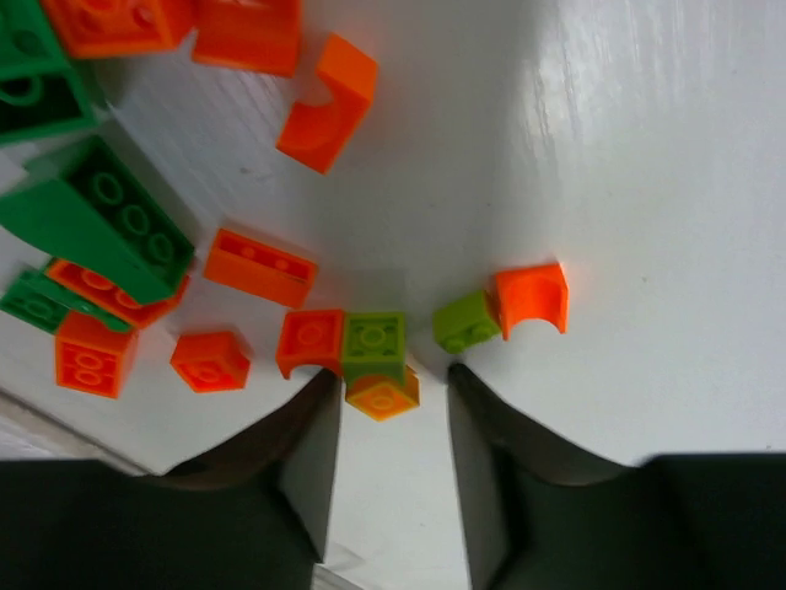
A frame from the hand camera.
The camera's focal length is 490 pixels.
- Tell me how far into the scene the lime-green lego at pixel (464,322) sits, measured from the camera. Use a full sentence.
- The image puts the lime-green lego at pixel (464,322) at a depth of 5 inches.
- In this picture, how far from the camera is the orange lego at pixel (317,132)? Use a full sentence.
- The distance between the lens and the orange lego at pixel (317,132) is 3 inches.
